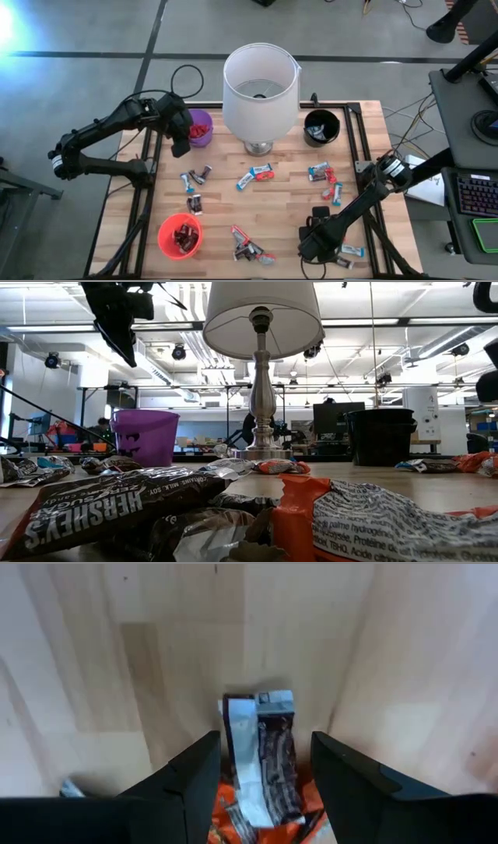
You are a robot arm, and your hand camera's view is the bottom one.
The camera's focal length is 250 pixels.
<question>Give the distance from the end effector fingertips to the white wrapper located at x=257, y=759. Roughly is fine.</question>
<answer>11 mm</answer>
